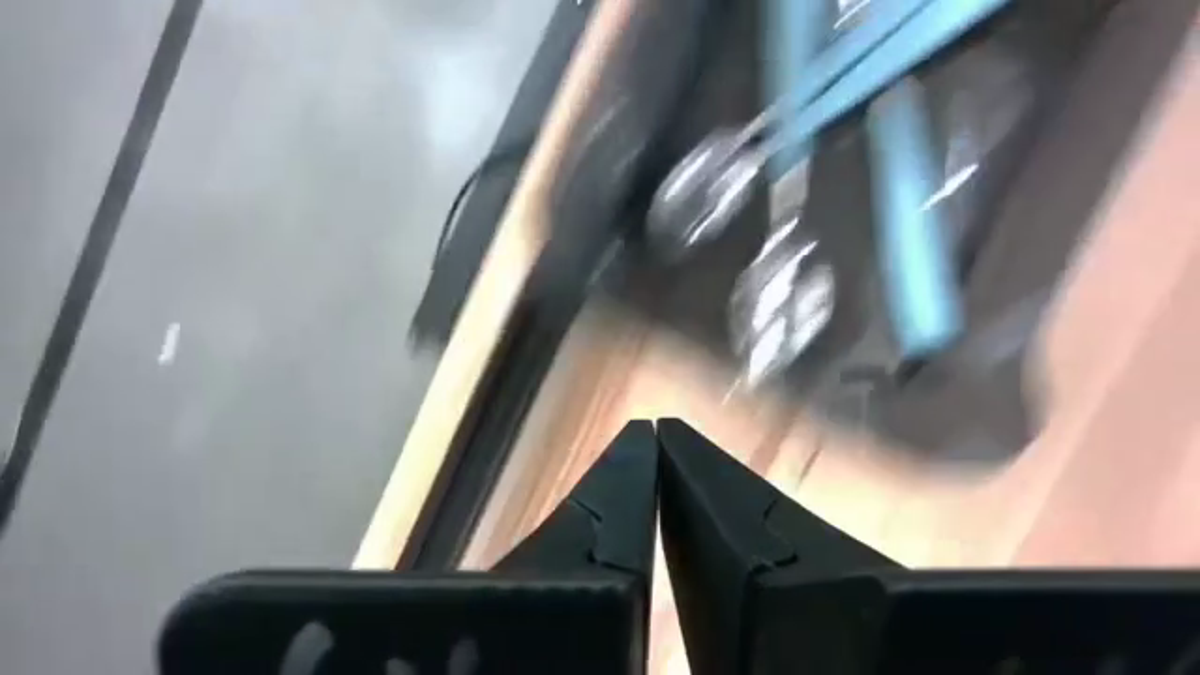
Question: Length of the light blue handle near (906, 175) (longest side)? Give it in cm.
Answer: Approx. 9.1 cm

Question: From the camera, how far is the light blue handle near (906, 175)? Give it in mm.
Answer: Approx. 201 mm

